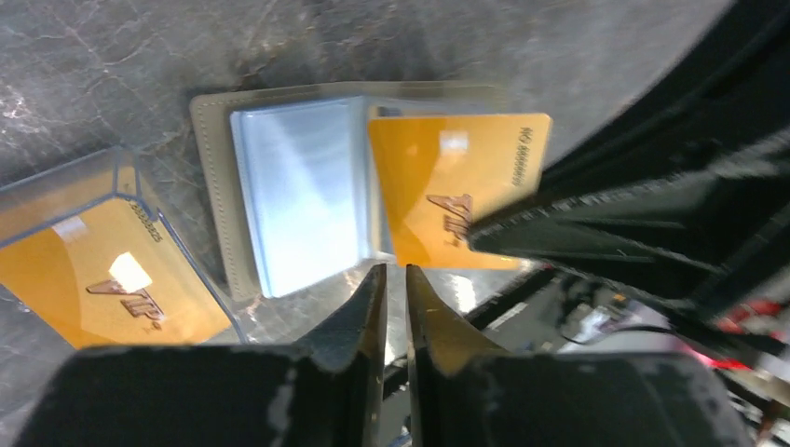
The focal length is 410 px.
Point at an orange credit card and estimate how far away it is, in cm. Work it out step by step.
Location: (459, 160)
Edge pixels: (382, 194), (532, 191)
Size in pixels = √((532 − 382)² + (194 − 191)²) = 150 px
True size ≈ 5.3 cm
Depth = focal length × true size ÷ size in pixels = 410 × 5.3 ÷ 150 = 14.5 cm
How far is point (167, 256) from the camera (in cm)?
16.5
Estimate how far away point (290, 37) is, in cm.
18.1
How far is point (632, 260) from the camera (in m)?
0.15
